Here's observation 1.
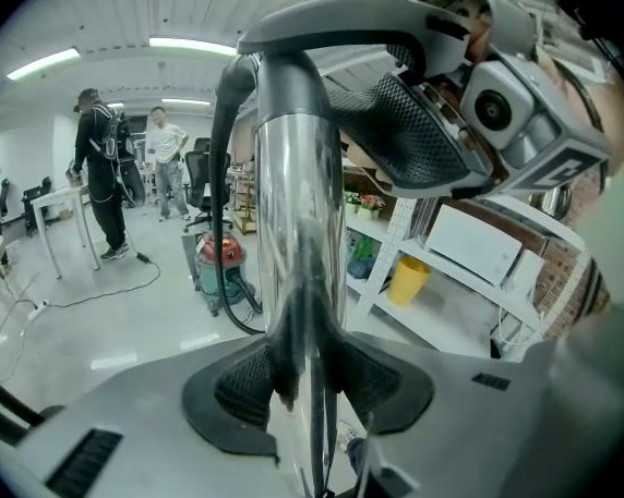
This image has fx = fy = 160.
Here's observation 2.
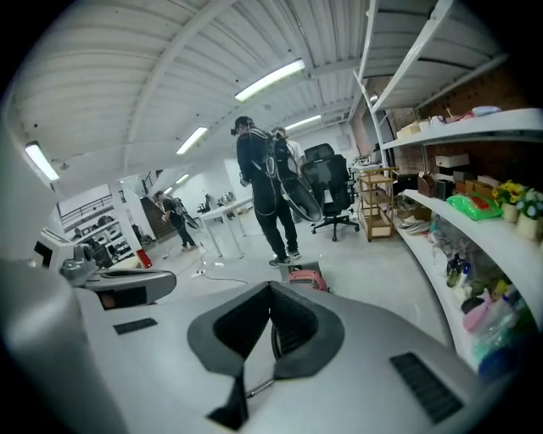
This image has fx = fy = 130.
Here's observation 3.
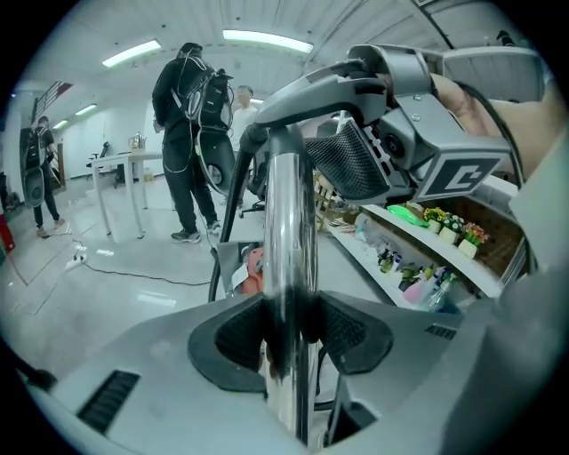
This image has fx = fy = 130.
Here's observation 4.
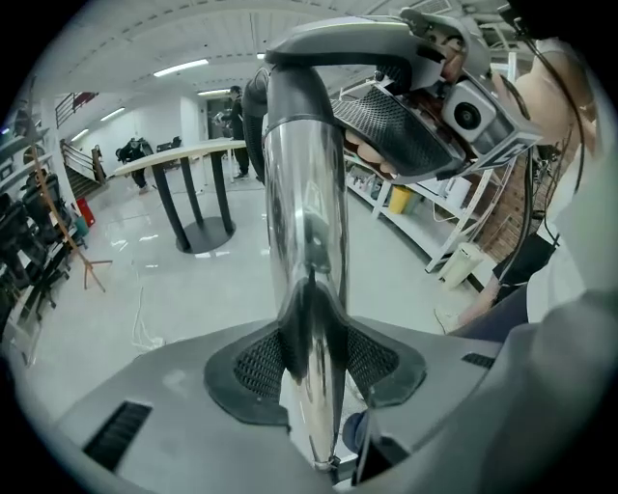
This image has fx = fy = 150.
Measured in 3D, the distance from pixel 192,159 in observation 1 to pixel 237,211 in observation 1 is 44.1 in.
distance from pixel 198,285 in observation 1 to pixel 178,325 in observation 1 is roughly 12.3 in
